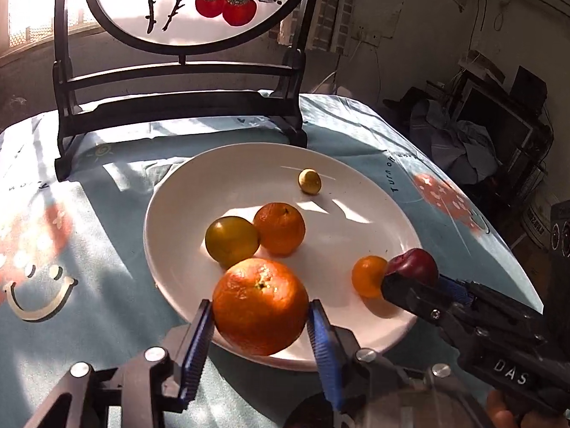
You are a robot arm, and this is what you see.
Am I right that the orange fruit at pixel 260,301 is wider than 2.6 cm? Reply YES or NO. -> YES
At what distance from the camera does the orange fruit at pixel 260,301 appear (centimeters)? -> ~10 cm
